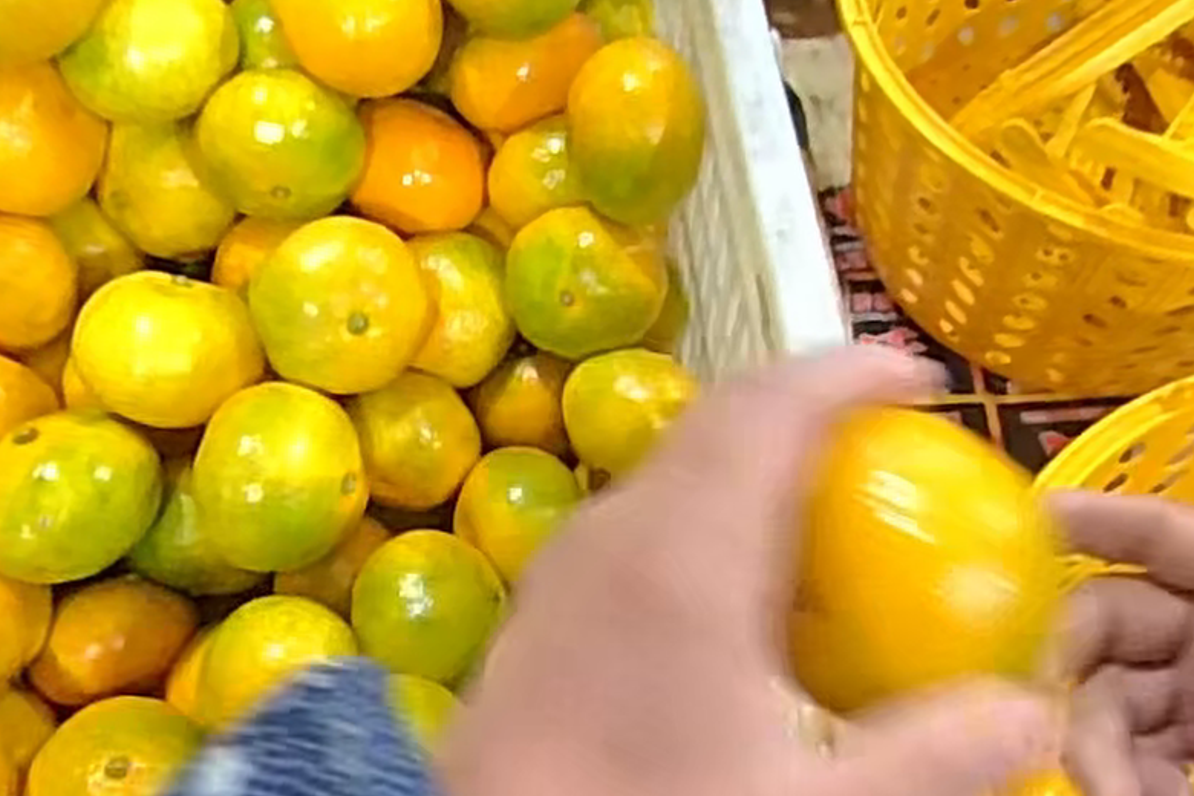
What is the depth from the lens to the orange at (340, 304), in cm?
44.9
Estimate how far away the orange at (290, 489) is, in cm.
42.8
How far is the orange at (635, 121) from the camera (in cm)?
44.5
